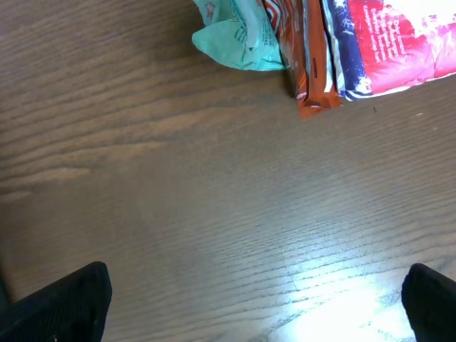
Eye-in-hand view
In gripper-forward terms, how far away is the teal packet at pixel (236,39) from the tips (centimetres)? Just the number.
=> 17.3
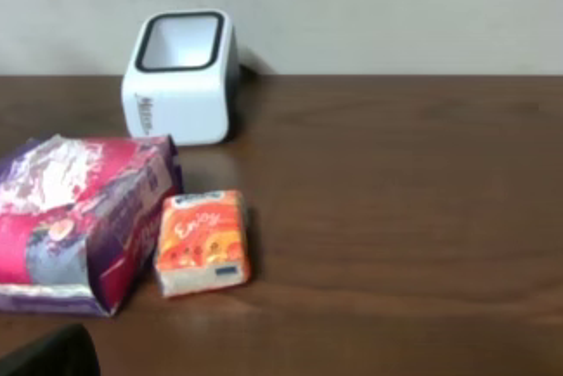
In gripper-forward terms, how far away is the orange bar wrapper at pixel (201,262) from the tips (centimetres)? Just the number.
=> 19.7
